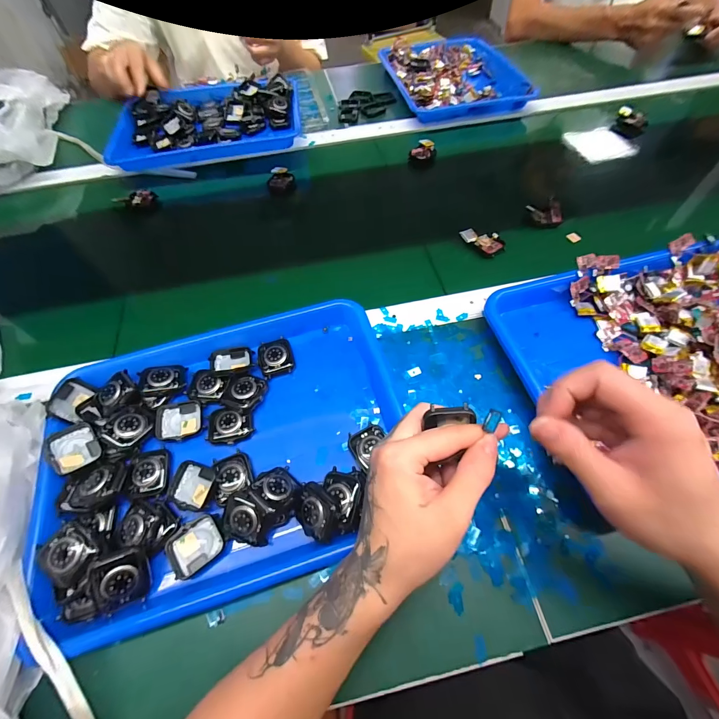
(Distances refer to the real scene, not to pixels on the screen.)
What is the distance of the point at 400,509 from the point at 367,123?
2.314 ft

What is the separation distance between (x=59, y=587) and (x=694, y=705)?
3.729 feet

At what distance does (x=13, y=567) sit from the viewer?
0.262m

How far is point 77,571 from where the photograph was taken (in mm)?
264

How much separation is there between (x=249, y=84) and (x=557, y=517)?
33.30 inches

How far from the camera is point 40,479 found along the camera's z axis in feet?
0.974

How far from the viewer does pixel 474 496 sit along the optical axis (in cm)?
20.5

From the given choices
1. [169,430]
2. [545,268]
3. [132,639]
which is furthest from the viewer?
[545,268]

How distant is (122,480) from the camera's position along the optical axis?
0.302 metres

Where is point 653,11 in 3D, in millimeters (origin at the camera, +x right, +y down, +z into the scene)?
(569, -674, 652)

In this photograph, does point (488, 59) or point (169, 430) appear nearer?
point (169, 430)

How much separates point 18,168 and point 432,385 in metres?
0.751

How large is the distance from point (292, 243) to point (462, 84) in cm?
57.5

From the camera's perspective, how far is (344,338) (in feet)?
1.276

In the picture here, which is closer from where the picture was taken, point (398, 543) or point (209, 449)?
point (398, 543)

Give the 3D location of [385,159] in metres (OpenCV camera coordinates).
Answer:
(0.048, -0.371, 0.621)

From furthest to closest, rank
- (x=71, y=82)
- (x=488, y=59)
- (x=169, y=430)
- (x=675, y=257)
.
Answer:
1. (x=71, y=82)
2. (x=488, y=59)
3. (x=675, y=257)
4. (x=169, y=430)

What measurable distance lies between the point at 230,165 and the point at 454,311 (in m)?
0.483

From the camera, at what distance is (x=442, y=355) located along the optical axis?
14.95 inches

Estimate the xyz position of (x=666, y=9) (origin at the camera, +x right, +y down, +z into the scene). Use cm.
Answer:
(58.1, -66.4, 63.7)

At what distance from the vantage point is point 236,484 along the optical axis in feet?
0.996

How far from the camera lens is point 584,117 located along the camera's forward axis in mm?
1011

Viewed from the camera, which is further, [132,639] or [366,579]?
[132,639]
